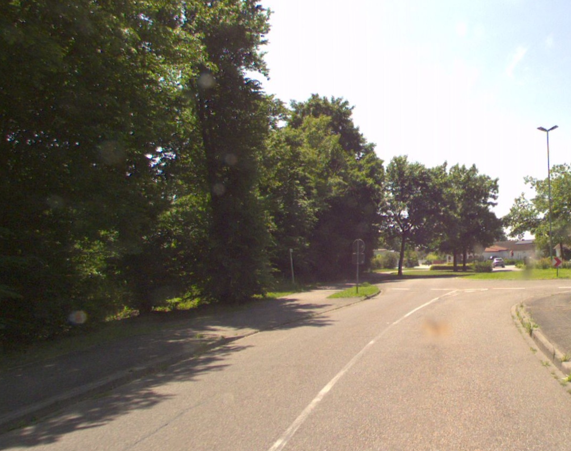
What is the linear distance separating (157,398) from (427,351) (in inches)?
157

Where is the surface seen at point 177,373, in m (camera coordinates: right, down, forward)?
(-1.50, 2.21, 8.37)

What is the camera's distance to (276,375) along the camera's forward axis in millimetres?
7418

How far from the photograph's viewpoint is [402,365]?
7149 mm

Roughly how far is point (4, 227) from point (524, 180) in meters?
53.6

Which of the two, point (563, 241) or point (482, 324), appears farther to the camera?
point (563, 241)

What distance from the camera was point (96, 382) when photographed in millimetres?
7756

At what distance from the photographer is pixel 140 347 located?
10907 mm

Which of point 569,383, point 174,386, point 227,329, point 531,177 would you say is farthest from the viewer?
point 531,177

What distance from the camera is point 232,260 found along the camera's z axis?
22155 millimetres

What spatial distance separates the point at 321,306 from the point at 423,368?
39.3ft

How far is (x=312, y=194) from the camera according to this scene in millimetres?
34395

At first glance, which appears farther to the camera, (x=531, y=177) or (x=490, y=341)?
(x=531, y=177)

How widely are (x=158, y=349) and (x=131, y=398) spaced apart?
11.2 ft

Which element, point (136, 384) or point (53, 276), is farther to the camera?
point (53, 276)

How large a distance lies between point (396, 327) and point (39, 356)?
694 cm

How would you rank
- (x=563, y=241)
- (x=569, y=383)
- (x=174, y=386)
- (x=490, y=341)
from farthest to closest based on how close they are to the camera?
(x=563, y=241) → (x=490, y=341) → (x=174, y=386) → (x=569, y=383)

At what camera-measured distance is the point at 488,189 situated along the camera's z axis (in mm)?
54622

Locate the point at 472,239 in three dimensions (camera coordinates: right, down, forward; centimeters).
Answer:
(2250, 144, 5813)

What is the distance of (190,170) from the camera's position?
20.4m

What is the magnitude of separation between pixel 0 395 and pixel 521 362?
6.81 m

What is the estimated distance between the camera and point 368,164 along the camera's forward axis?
153 ft

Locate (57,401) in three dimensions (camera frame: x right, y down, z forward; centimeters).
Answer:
(-251, 205, 683)
